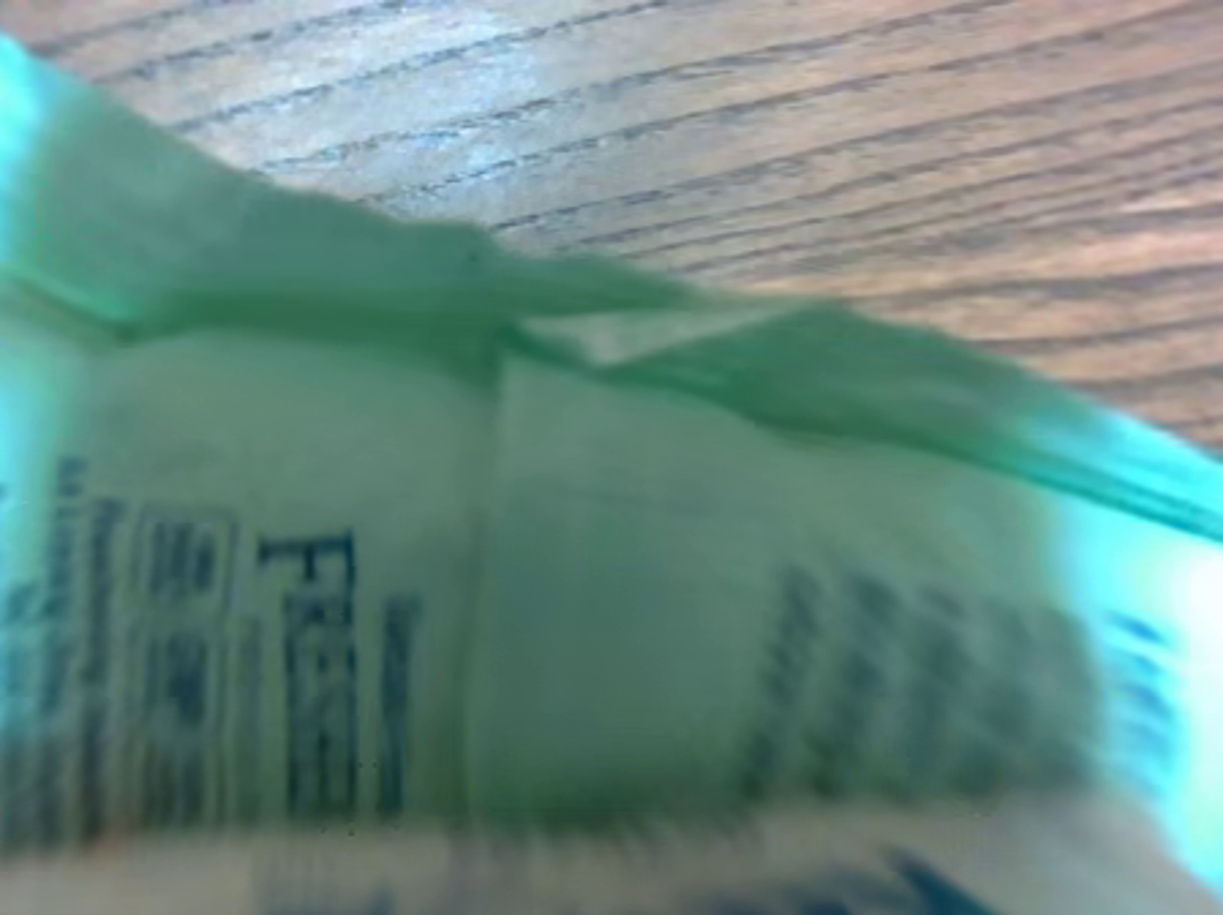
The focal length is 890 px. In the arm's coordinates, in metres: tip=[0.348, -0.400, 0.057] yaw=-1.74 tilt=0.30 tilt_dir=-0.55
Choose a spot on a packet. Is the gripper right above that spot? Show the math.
Packet: at (434, 529)
Going straight down, the gripper lands at: (453, 634)
Error right in the image ≈ -0.003 m
Error up in the image ≈ 0.018 m
Image right, in the arm's axes = (cos(yaw), sin(yaw)) = (cos(-1.74), sin(-1.74)) = (-0.168, -0.986)
Image up, in the arm's axes = (-sin(yaw), cos(yaw)) = (0.986, -0.168)
Move = error right × image right + error up × image up = -0.003 × (-0.168, -0.986) + 0.018 × (0.986, -0.168) = (0.018, 0.000) m
Goal = tip + move = (0.348, -0.400) + (0.018, 0.000) = (0.366, -0.400) m
Length of the move = √(0.018² + 0.000²) = 0.018 m
Lined up (within 0.02 m)? 0.018 < 0.02, so yes
